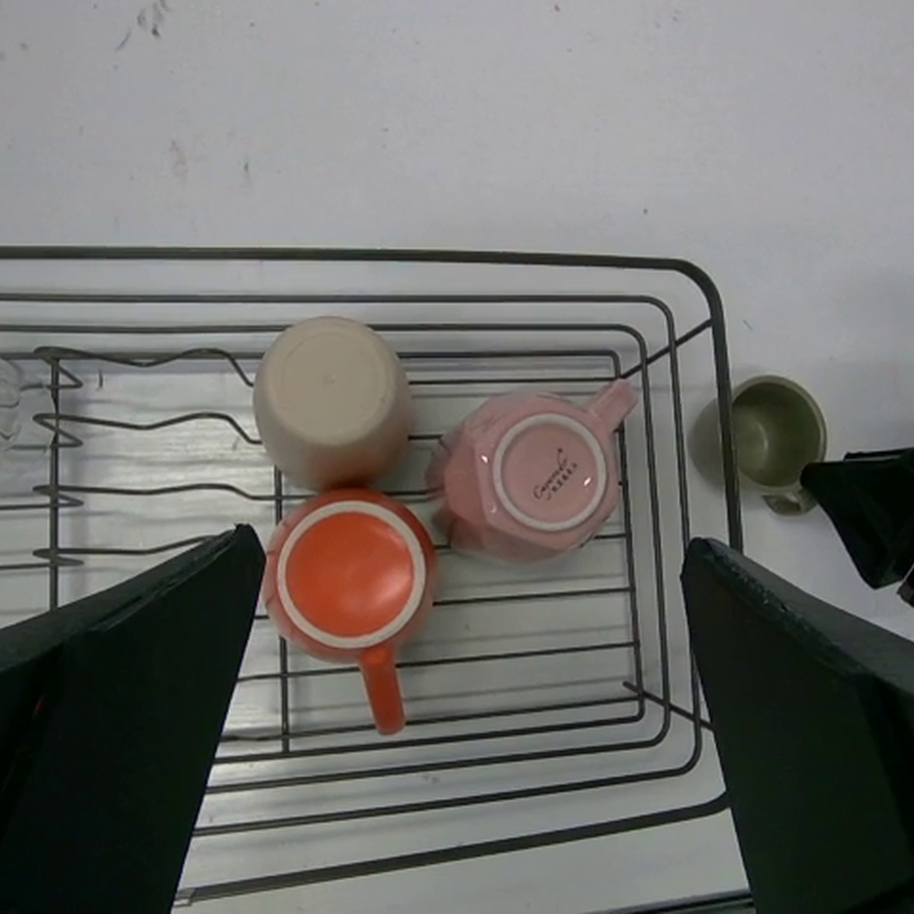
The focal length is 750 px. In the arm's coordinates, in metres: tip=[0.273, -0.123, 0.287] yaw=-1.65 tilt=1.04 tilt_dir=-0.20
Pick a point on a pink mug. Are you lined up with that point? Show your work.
Pink mug: pixel (526, 484)
Where the gripper would land if lowered straight down: (407, 561)
Error right in the image ≈ 0.046 m
Error up in the image ≈ 0.032 m
Image right, in the arm's axes = (cos(yaw), sin(yaw)) = (cos(-1.65), sin(-1.65)) = (-0.079, -0.997)
Image up, in the arm's axes = (-sin(yaw), cos(yaw)) = (0.997, -0.079)
Move = error right × image right + error up × image up = 0.046 × (-0.079, -0.997) + 0.032 × (0.997, -0.079) = (0.028, -0.048) m
Goal = tip + move = (0.273, -0.123) + (0.028, -0.048) = (0.301, -0.171) m
Distance to move = √(0.028² + (-0.048)²) = 0.056 m
Lined up (within 0.02 m)? 0.056 ≥ 0.02, so no
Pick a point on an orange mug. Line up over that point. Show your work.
Orange mug: pixel (347, 589)
Where the gripper would land if lowered straight down: (407, 561)
Error right in the image ≈ -0.023 m
Error up in the image ≈ -0.011 m
Image right, in the arm's axes = (cos(yaw), sin(yaw)) = (cos(-1.65), sin(-1.65)) = (-0.079, -0.997)
Image up, in the arm's axes = (-sin(yaw), cos(yaw)) = (0.997, -0.079)
Move = error right × image right + error up × image up = -0.023 × (-0.079, -0.997) + (-0.011) × (0.997, -0.079) = (-0.009, 0.024) m
Goal = tip + move = (0.273, -0.123) + (-0.009, 0.024) = (0.264, -0.099) m
Distance to move = √((-0.009)² + 0.024²) = 0.026 m
Lined up to begin with (within 0.02 m)? 0.026 ≥ 0.02, so no
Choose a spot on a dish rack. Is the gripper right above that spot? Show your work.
Dish rack: pixel (551, 690)
Where the gripper would land if lowered straight down: (407, 561)
Error right in the image ≈ 0.095 m
Error up in the image ≈ -0.070 m
Image right, in the arm's axes = (cos(yaw), sin(yaw)) = (cos(-1.65), sin(-1.65)) = (-0.079, -0.997)
Image up, in the arm's axes = (-sin(yaw), cos(yaw)) = (0.997, -0.079)
Move = error right × image right + error up × image up = 0.095 × (-0.079, -0.997) + (-0.070) × (0.997, -0.079) = (-0.077, -0.089) m
Goal = tip + move = (0.273, -0.123) + (-0.077, -0.089) = (0.196, -0.212) m
Distance to move = √((-0.077)² + (-0.089)²) = 0.118 m
Lined up (within 0.02 m)? 0.118 ≥ 0.02, so no
